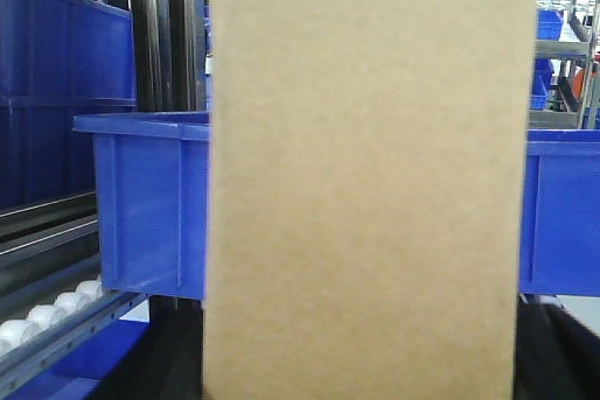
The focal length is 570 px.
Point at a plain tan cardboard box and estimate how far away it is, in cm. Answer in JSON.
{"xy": [365, 217], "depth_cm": 8.4}
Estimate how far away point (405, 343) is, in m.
0.09
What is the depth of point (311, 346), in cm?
8.6
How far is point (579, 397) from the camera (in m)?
0.08
